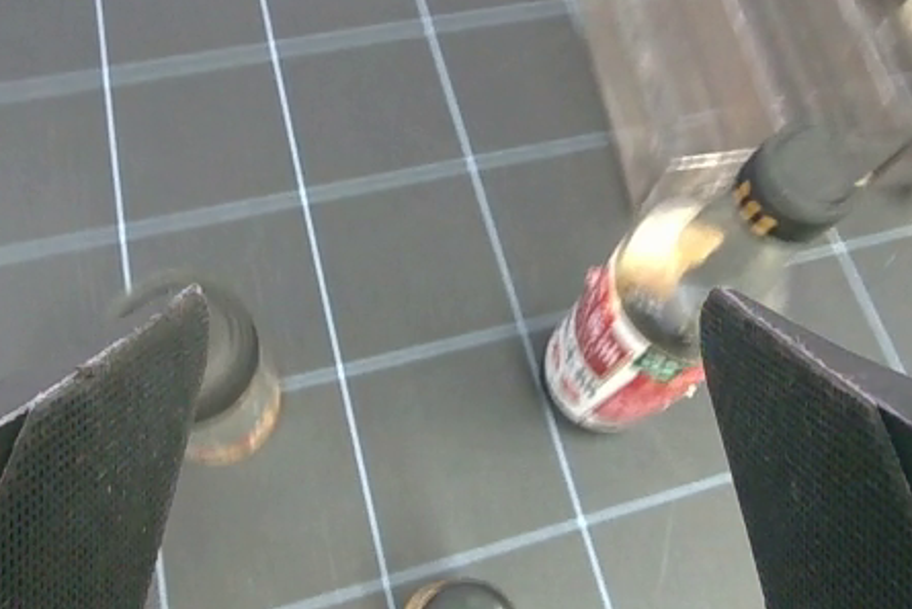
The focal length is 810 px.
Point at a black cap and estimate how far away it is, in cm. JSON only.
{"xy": [794, 187], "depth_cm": 22.6}
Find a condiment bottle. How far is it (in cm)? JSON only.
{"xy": [622, 361], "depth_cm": 32.8}
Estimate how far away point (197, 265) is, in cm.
45.4
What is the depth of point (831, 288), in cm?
49.3
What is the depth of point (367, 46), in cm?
53.3
